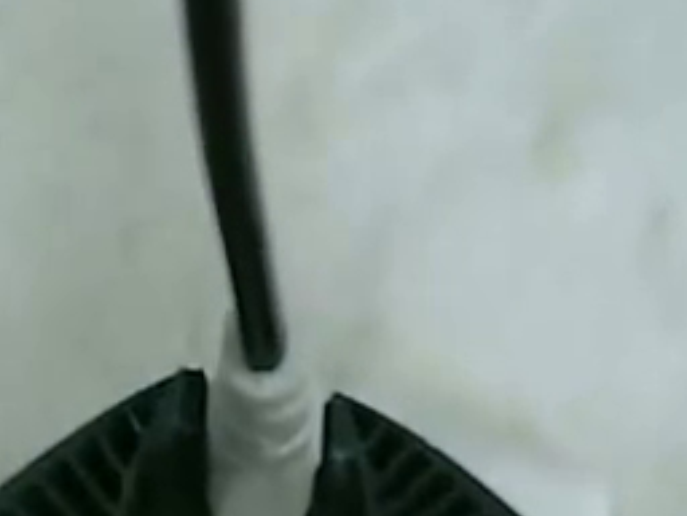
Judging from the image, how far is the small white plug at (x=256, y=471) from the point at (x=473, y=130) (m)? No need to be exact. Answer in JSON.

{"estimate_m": 0.07}

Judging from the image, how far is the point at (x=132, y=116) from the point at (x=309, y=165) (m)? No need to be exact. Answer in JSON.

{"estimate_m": 0.03}

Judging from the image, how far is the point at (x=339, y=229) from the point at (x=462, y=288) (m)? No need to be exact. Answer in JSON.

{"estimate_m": 0.02}

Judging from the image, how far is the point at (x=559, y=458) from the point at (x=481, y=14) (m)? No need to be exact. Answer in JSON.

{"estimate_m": 0.07}

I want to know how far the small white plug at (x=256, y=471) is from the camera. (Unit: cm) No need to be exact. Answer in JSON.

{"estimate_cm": 13}

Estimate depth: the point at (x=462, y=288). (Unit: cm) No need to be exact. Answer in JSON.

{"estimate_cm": 17}

